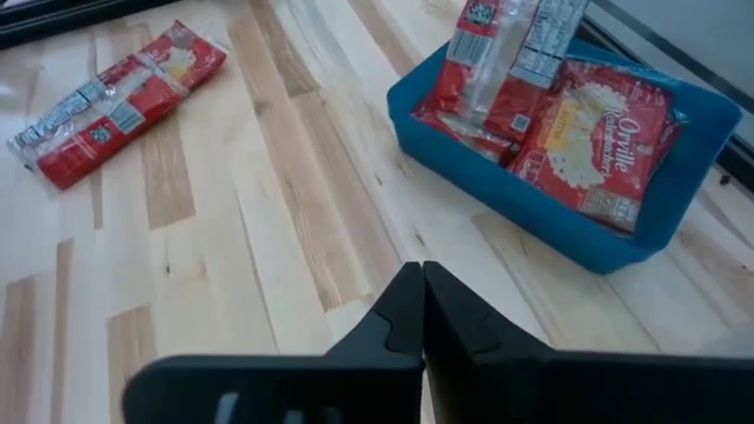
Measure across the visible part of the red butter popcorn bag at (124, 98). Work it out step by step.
Physical size ≈ 25.0 cm
Edges: (32, 169), (203, 40)
Apparent size = √((203 - 32)² + (169 - 40)²) = 214 px
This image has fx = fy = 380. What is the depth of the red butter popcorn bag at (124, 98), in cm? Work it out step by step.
Depth = focal length · physical size / apparent size = 380 · 25.0 / 214 = 44.4 cm
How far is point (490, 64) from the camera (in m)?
0.362
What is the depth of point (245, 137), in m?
0.434
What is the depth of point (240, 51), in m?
0.526
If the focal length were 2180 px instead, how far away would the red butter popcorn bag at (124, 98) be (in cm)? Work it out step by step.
Depth = focal length · physical size / apparent size = 2180 · 25.0 / 214 = 254.7 cm
